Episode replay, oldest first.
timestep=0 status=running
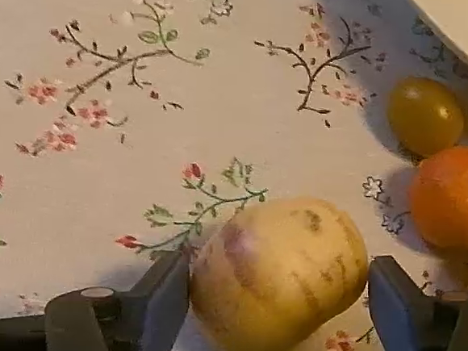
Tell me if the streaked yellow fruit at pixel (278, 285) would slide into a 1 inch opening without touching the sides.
no
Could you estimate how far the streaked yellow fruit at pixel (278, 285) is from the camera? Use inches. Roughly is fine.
I'd say 5 inches.
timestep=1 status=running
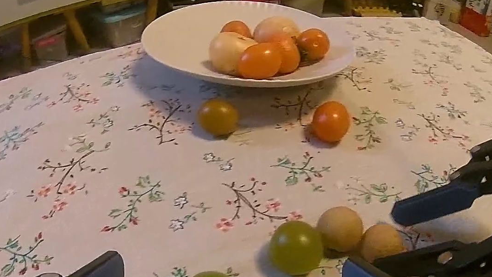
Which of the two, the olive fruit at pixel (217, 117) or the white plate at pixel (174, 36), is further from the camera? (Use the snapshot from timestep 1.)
The farther one is the white plate.
